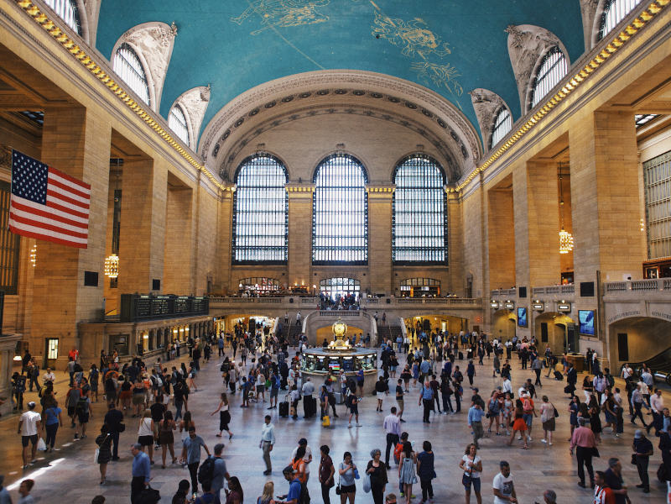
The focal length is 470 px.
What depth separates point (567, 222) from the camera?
3622cm

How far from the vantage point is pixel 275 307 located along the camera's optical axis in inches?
1350

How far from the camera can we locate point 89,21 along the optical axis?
64.1ft

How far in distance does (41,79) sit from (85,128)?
2811mm

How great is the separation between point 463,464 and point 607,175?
18015 mm

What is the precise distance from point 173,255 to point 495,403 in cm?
2849

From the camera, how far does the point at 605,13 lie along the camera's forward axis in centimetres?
1977

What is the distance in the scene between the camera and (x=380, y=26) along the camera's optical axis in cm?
2920

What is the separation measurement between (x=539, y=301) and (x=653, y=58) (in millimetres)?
13415

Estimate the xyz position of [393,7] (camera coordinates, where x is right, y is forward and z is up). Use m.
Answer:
(3.34, 26.78, 13.96)

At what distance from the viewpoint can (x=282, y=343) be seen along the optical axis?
78.1ft

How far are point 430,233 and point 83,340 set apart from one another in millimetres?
32010

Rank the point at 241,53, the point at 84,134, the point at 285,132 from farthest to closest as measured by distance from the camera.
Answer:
1. the point at 285,132
2. the point at 241,53
3. the point at 84,134

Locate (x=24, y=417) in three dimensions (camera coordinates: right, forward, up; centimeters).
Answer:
(-566, 851, -302)

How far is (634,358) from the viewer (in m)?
19.2

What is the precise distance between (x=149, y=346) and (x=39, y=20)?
13.9 meters

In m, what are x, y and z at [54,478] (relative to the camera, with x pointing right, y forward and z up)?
(-4.84, 8.06, -3.90)

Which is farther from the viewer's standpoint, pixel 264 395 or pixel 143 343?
pixel 143 343

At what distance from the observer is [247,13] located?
1044 inches

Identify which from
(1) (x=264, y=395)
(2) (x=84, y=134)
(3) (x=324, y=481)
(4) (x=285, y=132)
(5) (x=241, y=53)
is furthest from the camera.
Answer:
(4) (x=285, y=132)

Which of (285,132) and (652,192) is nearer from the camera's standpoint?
(652,192)

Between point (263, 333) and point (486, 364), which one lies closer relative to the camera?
point (486, 364)

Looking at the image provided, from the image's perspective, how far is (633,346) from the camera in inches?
760
